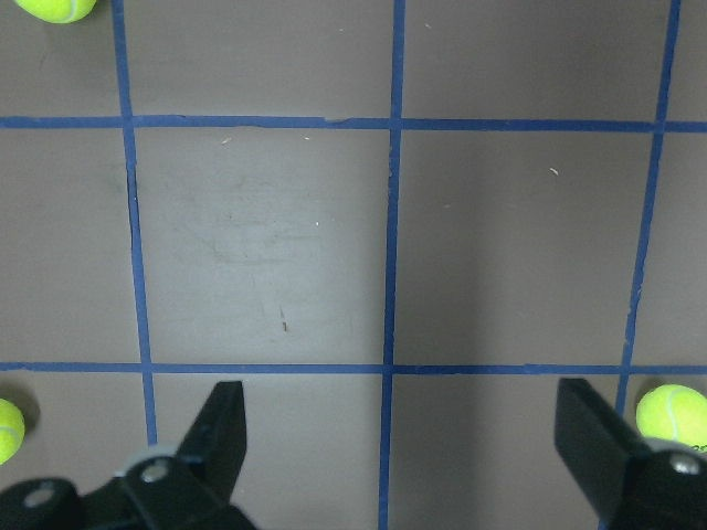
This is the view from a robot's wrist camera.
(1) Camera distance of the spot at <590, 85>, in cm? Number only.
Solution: 45.4
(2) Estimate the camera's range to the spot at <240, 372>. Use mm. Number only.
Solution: 509
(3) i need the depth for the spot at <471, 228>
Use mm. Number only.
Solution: 480
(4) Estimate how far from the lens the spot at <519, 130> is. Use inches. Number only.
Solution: 18.2
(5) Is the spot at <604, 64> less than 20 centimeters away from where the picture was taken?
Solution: no
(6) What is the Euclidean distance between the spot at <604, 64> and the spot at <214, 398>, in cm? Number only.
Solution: 45.4
